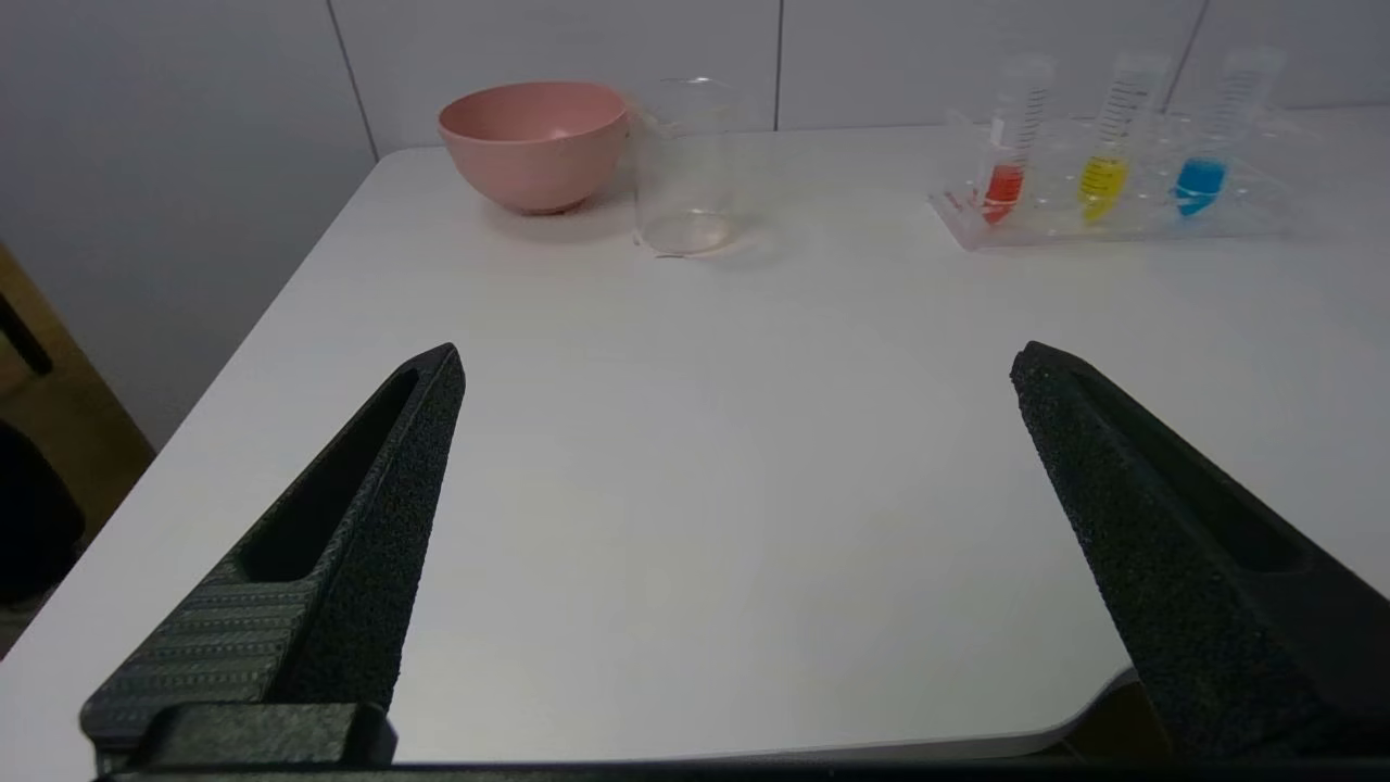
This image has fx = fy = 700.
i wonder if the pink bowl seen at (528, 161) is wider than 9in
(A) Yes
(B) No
(B)
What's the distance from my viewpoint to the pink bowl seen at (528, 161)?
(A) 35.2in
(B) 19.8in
(B)
